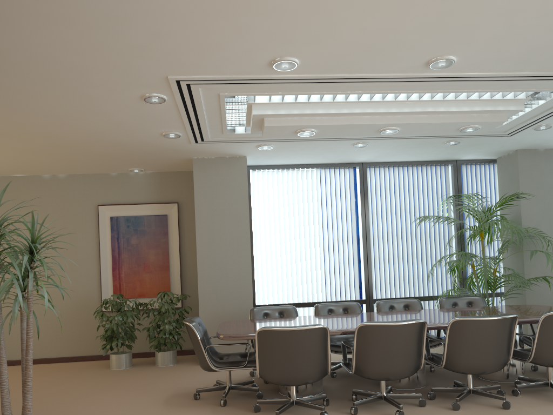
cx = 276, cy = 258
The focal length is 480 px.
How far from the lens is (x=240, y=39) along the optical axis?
348 cm

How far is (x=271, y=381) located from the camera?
4224mm

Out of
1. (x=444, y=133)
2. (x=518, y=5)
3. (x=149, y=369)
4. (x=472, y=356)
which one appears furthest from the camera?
(x=149, y=369)

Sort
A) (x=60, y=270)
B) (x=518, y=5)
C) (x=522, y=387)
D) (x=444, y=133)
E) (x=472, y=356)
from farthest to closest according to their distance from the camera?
(x=60, y=270) > (x=444, y=133) > (x=522, y=387) > (x=472, y=356) > (x=518, y=5)

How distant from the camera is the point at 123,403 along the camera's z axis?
5.04 meters

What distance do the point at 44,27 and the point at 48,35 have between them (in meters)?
0.10

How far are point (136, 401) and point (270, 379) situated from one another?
5.82 ft

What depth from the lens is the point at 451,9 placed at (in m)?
3.20

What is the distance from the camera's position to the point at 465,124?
5.29m

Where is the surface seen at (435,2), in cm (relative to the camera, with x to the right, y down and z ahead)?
(104, -167, 311)

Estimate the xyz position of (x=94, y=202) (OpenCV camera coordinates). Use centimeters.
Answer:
(-297, -91, 778)

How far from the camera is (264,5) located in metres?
3.05

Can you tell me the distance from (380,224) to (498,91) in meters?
3.44

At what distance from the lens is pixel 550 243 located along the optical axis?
744 centimetres

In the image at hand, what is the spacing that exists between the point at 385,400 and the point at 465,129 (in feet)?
10.3

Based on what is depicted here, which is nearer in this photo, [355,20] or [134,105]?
[355,20]

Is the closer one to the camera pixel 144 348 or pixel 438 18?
pixel 438 18

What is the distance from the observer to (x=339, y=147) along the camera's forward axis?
6.79 meters

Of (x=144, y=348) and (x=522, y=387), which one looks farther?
(x=144, y=348)

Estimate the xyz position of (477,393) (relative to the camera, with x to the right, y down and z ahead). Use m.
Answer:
(1.90, 1.28, 4.50)

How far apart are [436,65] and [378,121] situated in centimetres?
112

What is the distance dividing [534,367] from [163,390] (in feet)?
14.3

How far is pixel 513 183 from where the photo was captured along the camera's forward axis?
7.57 meters
